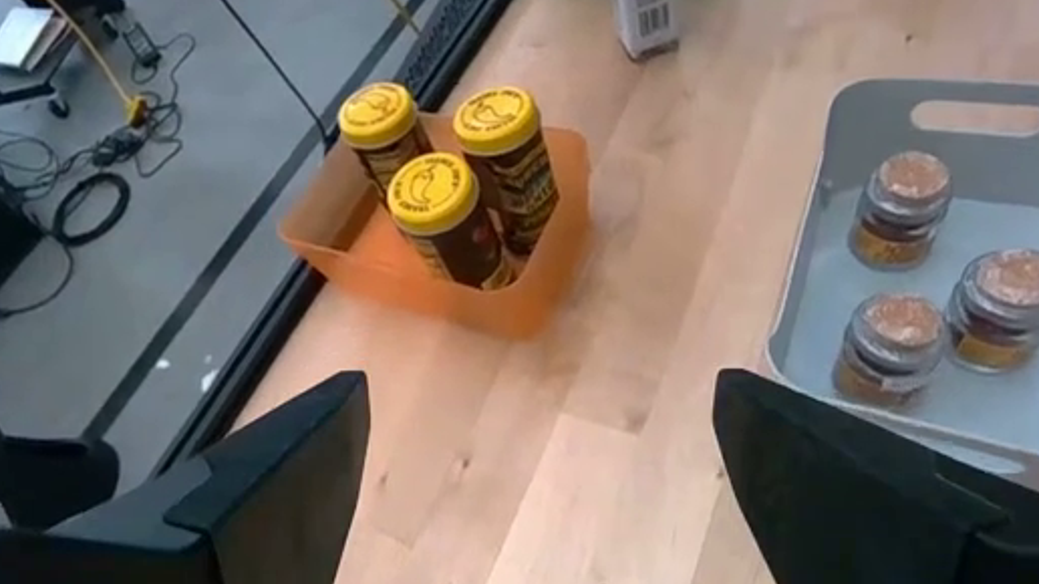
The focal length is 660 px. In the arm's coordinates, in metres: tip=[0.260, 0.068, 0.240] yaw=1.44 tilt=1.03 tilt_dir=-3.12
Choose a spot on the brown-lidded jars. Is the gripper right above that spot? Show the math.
Brown-lidded jars: at (1007, 309)
Where the gripper would land: below the picture
Gap right in the picture ≈ 0.183 m
Gap up in the picture ≈ 0.117 m
Picture right, in the arm's axes = (cos(yaw), sin(yaw)) = (cos(1.44), sin(1.44)) = (0.130, 0.991)
Picture up, in the arm's axes = (-sin(yaw), cos(yaw)) = (-0.991, 0.130)
Move = gap right * picture right + gap up * picture up = 0.183 * (0.130, 0.991) + 0.117 * (-0.991, 0.130) = (-0.092, 0.197) m
New position = tip + move = (0.260, 0.068) + (-0.092, 0.197) = (0.168, 0.265) m
Distance to move = sqrt((-0.092)^2 + 0.197^2) = 0.217 m
Lined up (within 0.02 m)? 0.217 >= 0.02, so no
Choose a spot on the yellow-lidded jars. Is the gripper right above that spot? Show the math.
Yellow-lidded jars: at (454, 164)
Where the gripper would land: below the picture
Gap right in the picture ≈ -0.056 m
Gap up in the picture ≈ 0.222 m
Picture right, in the arm's axes = (cos(yaw), sin(yaw)) = (cos(1.44), sin(1.44)) = (0.130, 0.991)
Picture up, in the arm's axes = (-sin(yaw), cos(yaw)) = (-0.991, 0.130)
Move = gap right * picture right + gap up * picture up = -0.056 * (0.130, 0.991) + 0.222 * (-0.991, 0.130) = (-0.227, -0.027) m
New position = tip + move = (0.260, 0.068) + (-0.227, -0.027) = (0.033, 0.041) m
Distance to move = sqrt((-0.227)^2 + (-0.027)^2) = 0.229 m
Lined up (within 0.02 m)? 0.229 >= 0.02, so no
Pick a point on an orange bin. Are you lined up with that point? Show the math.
Orange bin: at (536, 288)
Where the gripper would land: below the picture
Gap right in the picture ≈ -0.027 m
Gap up in the picture ≈ 0.186 m
Picture right, in the arm's axes = (cos(yaw), sin(yaw)) = (cos(1.44), sin(1.44)) = (0.130, 0.991)
Picture up, in the arm's axes = (-sin(yaw), cos(yaw)) = (-0.991, 0.130)
Move = gap right * picture right + gap up * picture up = -0.027 * (0.130, 0.991) + 0.186 * (-0.991, 0.130) = (-0.188, -0.003) m
New position = tip + move = (0.260, 0.068) + (-0.188, -0.003) = (0.072, 0.065) m
Distance to move = sqrt((-0.188)^2 + (-0.003)^2) = 0.188 m
Lined up (within 0.02 m)? 0.188 >= 0.02, so no
